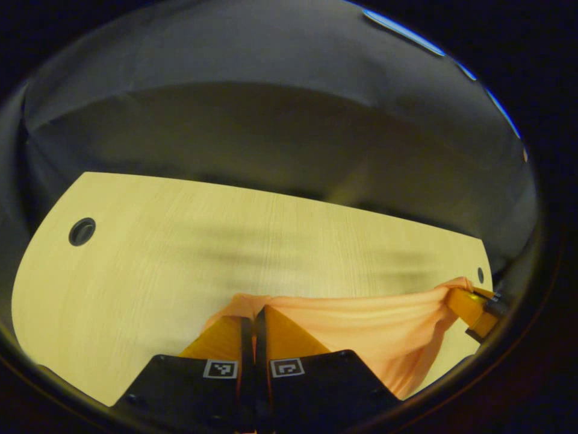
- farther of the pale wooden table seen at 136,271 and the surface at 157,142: the surface at 157,142
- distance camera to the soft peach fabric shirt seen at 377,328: 17.8 cm
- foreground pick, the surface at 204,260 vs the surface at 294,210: the surface at 204,260
